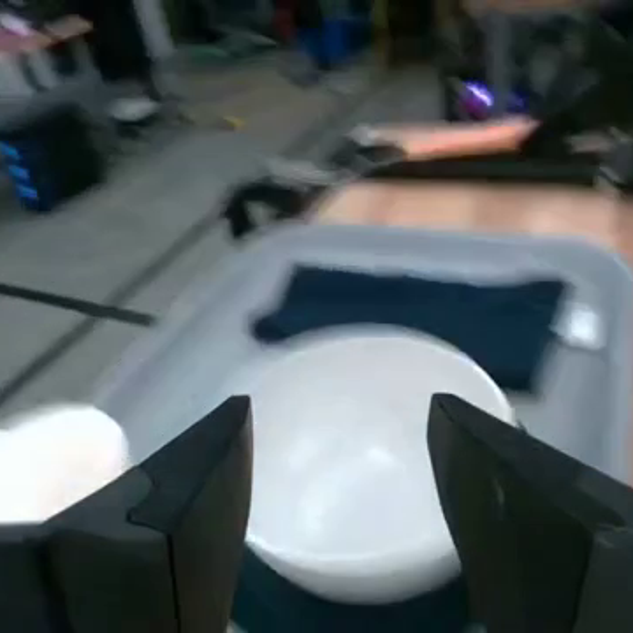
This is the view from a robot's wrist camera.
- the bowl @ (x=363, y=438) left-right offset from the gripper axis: 3.1 cm to the right
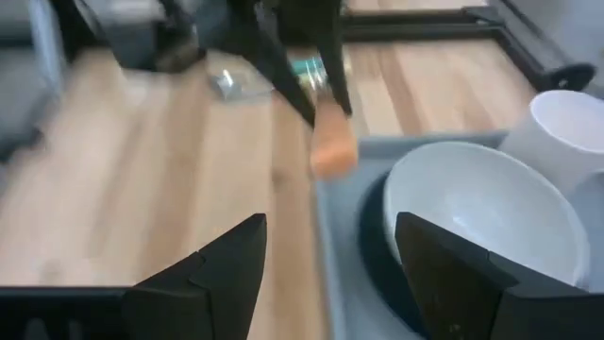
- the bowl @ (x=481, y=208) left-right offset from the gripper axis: 16.8 cm to the right
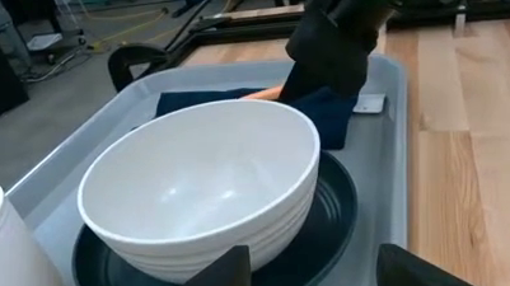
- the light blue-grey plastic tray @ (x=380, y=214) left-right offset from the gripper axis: 6.2 cm to the right
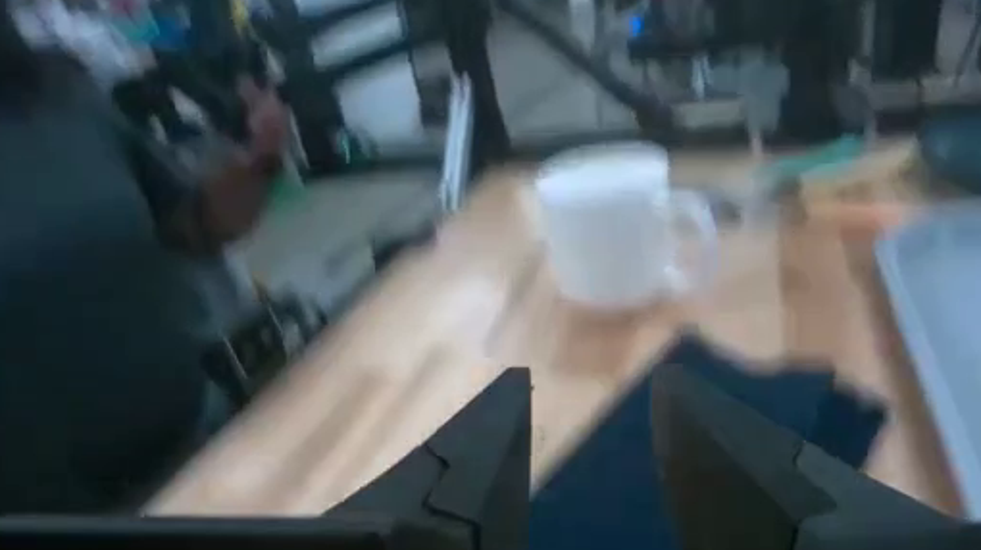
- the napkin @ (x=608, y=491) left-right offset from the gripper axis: 2.3 cm to the right
